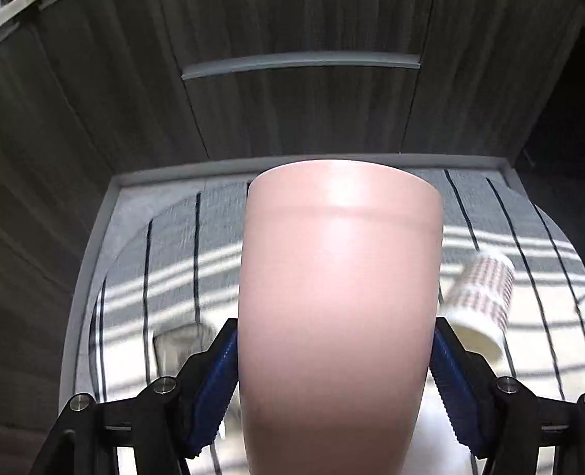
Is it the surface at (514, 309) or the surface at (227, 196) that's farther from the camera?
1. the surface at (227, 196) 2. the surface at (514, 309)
1
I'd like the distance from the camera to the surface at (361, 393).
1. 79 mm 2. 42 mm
1
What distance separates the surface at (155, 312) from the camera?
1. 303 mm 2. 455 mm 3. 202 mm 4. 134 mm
1
